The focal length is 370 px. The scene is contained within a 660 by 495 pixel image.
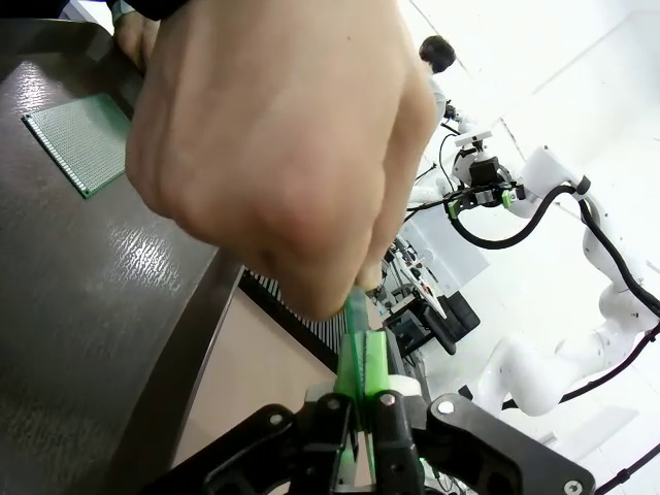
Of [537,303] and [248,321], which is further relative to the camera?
[537,303]

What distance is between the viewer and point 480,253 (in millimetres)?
2308

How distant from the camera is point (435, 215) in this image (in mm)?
2430

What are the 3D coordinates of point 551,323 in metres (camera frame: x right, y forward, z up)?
(2.058, 3.022, -0.651)

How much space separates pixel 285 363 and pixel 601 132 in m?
4.92

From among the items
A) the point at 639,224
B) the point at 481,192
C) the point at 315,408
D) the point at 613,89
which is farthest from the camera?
the point at 613,89

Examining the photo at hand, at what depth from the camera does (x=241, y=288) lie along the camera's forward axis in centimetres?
44.9

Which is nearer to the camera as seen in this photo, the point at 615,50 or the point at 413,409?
the point at 413,409

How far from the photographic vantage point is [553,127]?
11.851 feet

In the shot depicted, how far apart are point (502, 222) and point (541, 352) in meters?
3.63

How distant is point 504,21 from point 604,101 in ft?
5.38

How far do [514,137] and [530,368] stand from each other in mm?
3762

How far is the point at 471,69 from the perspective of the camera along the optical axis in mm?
3346

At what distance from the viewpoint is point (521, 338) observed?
0.78 m

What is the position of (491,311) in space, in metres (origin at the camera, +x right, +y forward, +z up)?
(1.687, 3.633, -0.613)

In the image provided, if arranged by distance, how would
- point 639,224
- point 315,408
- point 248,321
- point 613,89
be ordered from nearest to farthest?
point 315,408
point 248,321
point 639,224
point 613,89

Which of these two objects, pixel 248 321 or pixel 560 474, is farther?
pixel 248 321

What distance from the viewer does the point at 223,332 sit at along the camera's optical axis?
14.37 inches

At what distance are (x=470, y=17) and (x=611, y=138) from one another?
238.4cm

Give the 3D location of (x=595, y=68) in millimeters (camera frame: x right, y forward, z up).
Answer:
(3066, 3156, 2130)

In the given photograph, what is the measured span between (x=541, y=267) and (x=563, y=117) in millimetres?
1786

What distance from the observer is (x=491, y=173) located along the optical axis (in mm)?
649

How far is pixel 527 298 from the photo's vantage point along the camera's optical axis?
3.40 meters
